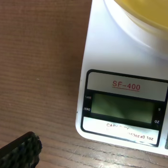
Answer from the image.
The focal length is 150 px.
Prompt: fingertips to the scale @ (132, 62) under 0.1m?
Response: yes

